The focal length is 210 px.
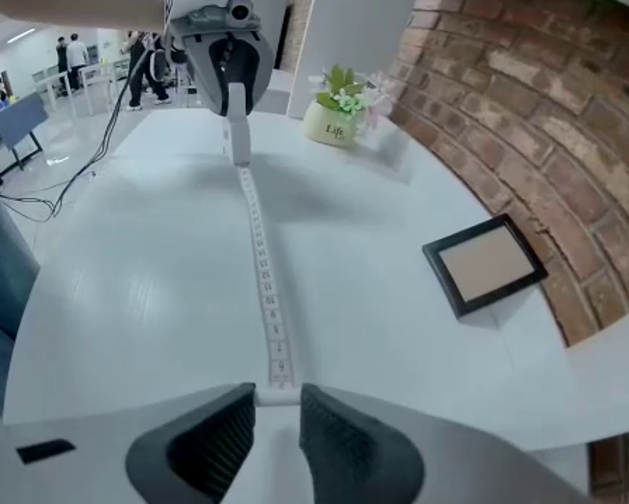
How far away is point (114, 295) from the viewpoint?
0.13m

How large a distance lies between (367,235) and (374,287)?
84 millimetres

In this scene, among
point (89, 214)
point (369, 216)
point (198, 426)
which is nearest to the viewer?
point (198, 426)

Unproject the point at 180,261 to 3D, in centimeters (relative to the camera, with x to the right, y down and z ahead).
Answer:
(-12.8, 0.7, 17.7)

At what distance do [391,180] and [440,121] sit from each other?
0.712 ft

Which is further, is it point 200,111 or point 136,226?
point 200,111

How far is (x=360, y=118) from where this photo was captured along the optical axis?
38.9 cm

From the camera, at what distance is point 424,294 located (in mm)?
254

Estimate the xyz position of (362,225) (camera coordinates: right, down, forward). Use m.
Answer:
(0.069, -0.038, 0.302)

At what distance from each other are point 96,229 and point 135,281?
99mm

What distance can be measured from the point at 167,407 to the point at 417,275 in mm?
303

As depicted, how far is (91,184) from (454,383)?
525 millimetres

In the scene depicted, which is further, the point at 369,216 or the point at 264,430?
the point at 369,216

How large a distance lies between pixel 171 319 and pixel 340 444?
0.15 meters

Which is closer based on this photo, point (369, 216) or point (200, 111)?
point (369, 216)

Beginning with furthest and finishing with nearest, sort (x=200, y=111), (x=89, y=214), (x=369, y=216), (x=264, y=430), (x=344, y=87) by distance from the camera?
(x=200, y=111) > (x=344, y=87) > (x=369, y=216) > (x=89, y=214) > (x=264, y=430)

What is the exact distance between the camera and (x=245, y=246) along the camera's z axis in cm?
21.4

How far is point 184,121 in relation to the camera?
1.273ft

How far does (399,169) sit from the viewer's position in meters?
0.48

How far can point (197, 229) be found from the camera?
8.19 inches

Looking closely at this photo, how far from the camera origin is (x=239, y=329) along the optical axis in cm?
15.7

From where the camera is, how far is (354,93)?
1.212ft

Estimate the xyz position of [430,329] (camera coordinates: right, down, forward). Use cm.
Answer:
(13.4, 8.3, 22.1)
